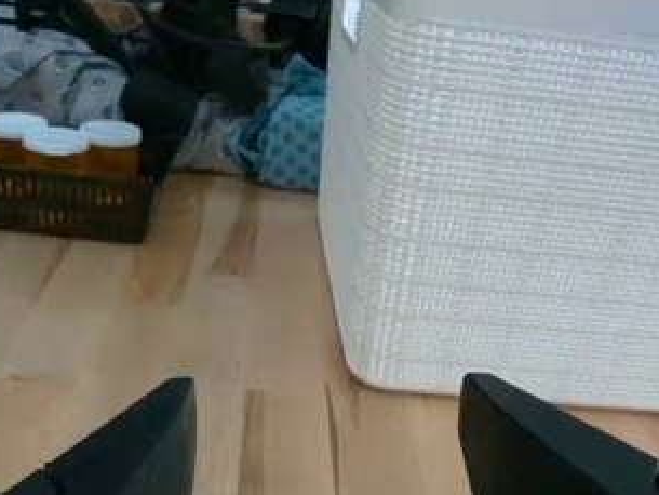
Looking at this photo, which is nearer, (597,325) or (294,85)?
(597,325)

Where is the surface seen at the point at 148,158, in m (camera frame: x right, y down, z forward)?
(-0.145, -0.070, 0.557)

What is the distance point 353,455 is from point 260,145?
1.204ft

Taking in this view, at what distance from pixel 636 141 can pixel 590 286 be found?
3.01 inches

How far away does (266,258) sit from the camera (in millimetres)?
521

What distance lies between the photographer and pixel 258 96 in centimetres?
63.9

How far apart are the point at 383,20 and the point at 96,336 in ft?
0.763

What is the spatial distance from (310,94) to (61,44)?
23.2 cm

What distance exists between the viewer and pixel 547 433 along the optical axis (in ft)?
0.275

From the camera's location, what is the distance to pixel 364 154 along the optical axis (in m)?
0.347

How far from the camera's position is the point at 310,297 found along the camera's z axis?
479mm

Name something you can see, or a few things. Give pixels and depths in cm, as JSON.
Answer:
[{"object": "small black basket", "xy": [48, 197], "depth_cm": 47.4}, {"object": "cloth", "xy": [33, 68], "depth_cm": 59.9}]

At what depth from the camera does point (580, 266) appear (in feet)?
1.167

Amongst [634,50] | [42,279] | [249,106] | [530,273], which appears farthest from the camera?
[249,106]

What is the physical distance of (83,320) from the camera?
1.331 ft

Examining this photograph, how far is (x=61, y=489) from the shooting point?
0.066 meters

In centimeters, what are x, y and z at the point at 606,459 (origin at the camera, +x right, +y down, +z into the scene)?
(3.0, 2.3, 7.7)

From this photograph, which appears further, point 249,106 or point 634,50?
point 249,106
